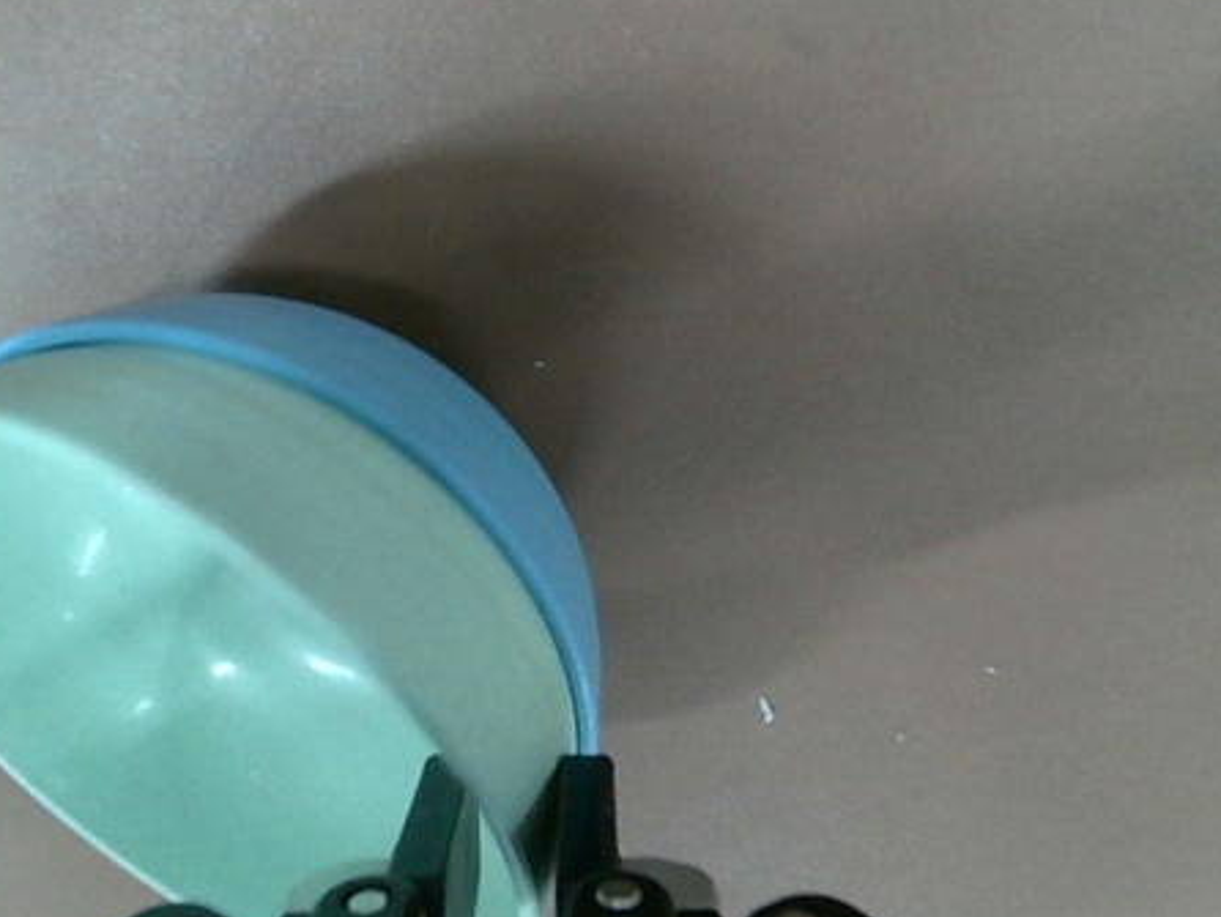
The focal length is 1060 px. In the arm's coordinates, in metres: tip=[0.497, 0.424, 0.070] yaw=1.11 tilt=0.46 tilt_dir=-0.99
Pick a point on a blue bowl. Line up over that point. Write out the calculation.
Blue bowl: at (338, 357)
Spot straight below the gripper: (609, 555)
Offset right in the picture ≈ -0.031 m
Offset up in the picture ≈ 0.064 m
Picture right, in the arm's axes = (cos(yaw), sin(yaw)) = (cos(1.11), sin(1.11)) = (0.445, 0.896)
Picture up, in the arm's axes = (-sin(yaw), cos(yaw)) = (-0.896, 0.445)
Move = offset right × picture right + offset up × picture up = -0.031 × (0.445, 0.896) + 0.064 × (-0.896, 0.445) = (-0.071, 0.001) m
Target = tip + move = (0.497, 0.424) + (-0.071, 0.001) = (0.426, 0.425) m
Distance to move = √((-0.071)² + 0.001²) = 0.071 m
Lined up before moving (within 0.02 m)? 0.071 ≥ 0.02, so no
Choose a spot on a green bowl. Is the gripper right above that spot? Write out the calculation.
Green bowl: at (184, 595)
Spot straight below the gripper: (609, 555)
Offset right in the picture ≈ -0.079 m
Offset up in the picture ≈ 0.001 m
Picture right, in the arm's axes = (cos(yaw), sin(yaw)) = (cos(1.11), sin(1.11)) = (0.445, 0.896)
Picture up, in the arm's axes = (-sin(yaw), cos(yaw)) = (-0.896, 0.445)
Move = offset right × picture right + offset up × picture up = -0.079 × (0.445, 0.896) + 0.001 × (-0.896, 0.445) = (-0.036, -0.070) m
Target = tip + move = (0.497, 0.424) + (-0.036, -0.070) = (0.461, 0.354) m
Distance to move = √((-0.036)² + (-0.070)²) = 0.079 m
Lined up (within 0.02 m)? 0.079 ≥ 0.02, so no
